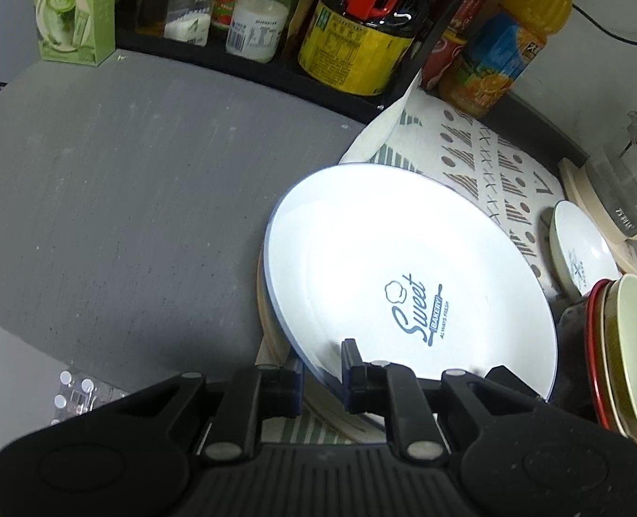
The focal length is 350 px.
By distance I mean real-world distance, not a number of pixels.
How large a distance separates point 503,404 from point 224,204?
21.7 centimetres

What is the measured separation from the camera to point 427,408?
74 mm

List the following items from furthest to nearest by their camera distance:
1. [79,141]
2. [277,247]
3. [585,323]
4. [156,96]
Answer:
[156,96] → [79,141] → [585,323] → [277,247]

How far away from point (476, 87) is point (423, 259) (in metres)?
0.301

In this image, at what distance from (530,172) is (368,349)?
39.3 cm

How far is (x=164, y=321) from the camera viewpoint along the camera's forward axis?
193mm

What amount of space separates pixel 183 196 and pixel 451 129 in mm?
326

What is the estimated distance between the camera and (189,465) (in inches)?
2.09

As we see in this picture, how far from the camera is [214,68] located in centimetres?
30.5

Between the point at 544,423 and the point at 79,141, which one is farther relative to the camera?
the point at 79,141

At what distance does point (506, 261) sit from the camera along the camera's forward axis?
227 mm

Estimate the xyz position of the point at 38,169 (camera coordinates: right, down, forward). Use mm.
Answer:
(-226, -73, 202)

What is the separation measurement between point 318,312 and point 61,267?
0.172m

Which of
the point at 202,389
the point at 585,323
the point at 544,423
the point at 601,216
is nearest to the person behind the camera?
the point at 544,423

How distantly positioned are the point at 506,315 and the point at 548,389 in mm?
63

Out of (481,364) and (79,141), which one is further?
(79,141)

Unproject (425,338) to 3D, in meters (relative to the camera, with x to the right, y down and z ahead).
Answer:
(0.065, 0.049, 0.200)

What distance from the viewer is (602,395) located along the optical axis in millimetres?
167

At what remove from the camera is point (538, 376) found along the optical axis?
0.590 feet

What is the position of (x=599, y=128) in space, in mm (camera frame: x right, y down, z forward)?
(499, -237, 428)

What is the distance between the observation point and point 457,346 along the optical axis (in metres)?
0.203

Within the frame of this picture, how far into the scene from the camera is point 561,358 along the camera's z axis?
22.5 cm

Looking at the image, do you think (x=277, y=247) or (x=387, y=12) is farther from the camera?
(x=387, y=12)
